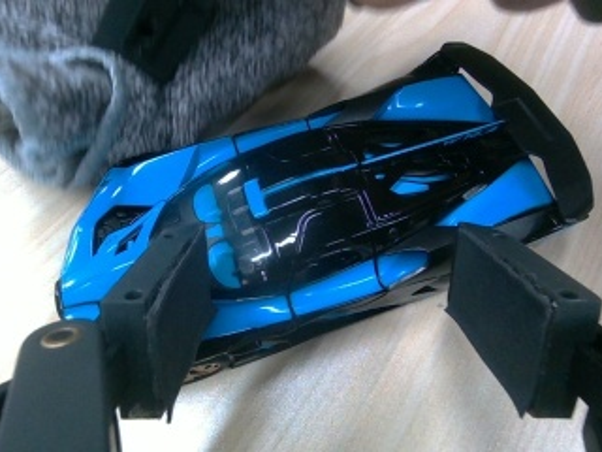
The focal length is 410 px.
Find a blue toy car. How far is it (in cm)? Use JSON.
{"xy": [328, 196], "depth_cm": 11.4}
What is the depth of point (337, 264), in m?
0.110
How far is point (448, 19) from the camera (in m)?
0.191
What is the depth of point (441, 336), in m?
0.124
